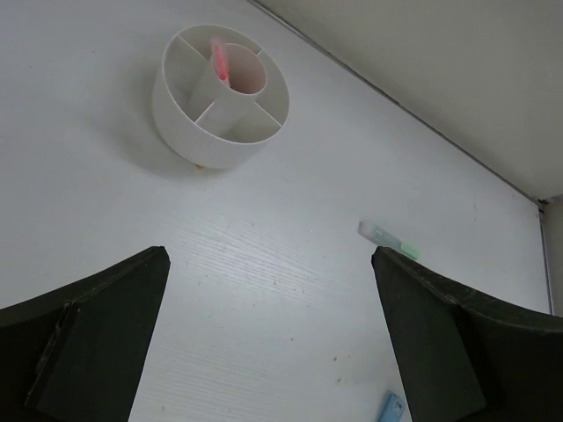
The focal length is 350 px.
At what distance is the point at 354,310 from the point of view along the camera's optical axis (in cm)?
49.1

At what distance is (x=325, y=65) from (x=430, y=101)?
23.6cm

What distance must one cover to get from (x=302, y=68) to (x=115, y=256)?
0.416 metres

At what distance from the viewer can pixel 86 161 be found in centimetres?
36.8

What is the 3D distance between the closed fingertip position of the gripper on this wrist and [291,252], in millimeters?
318

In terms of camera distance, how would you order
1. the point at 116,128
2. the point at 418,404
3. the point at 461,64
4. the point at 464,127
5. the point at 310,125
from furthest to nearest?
the point at 464,127, the point at 461,64, the point at 310,125, the point at 116,128, the point at 418,404

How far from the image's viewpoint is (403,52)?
60.4cm

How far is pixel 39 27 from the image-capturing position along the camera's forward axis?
15.00 inches

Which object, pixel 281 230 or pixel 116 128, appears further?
pixel 281 230

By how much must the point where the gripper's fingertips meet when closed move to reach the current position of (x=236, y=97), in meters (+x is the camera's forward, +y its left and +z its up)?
(0.201, 0.043, 0.137)

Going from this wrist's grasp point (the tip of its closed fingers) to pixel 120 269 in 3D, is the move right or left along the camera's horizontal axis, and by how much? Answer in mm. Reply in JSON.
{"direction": "left", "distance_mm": 48}

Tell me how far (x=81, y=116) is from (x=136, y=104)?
6.4 centimetres

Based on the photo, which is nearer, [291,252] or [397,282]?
[397,282]

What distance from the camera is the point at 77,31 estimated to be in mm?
402

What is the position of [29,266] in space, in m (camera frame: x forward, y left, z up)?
(0.318, 0.238, -0.048)

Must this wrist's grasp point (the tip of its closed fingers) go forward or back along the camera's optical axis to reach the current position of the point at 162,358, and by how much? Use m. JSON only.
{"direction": "forward", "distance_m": 0.204}

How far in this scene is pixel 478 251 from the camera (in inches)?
26.93

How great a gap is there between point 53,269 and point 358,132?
1.596ft

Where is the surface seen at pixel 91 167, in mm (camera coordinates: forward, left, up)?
(369, 208, 52)

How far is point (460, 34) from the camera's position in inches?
21.76

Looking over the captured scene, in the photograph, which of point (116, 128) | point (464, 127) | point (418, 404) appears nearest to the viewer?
point (418, 404)

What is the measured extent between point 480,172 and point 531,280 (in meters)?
0.264

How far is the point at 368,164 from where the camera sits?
589mm

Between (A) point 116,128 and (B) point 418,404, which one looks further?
(A) point 116,128

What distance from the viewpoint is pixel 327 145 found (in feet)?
1.816

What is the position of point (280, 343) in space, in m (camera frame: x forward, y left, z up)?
(0.422, 0.005, -0.156)

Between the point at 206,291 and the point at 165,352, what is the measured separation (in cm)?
7.5
